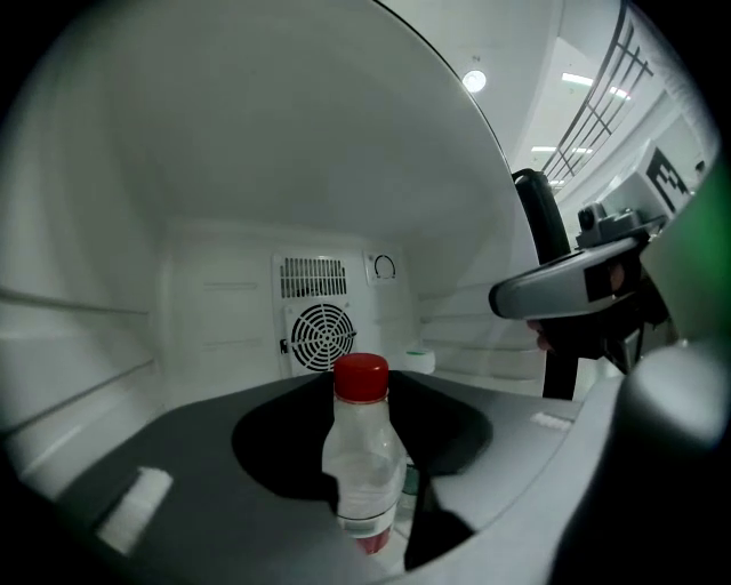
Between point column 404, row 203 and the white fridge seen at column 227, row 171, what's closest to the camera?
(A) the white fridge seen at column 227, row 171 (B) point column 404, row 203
A

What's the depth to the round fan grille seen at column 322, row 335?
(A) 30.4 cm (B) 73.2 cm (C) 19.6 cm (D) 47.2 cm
C

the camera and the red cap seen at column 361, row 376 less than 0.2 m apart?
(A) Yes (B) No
A

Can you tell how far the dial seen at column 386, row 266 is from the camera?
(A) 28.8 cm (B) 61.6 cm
A

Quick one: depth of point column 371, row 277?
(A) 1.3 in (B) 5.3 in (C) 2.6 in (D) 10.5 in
D

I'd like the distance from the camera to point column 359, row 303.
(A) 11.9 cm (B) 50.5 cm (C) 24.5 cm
C

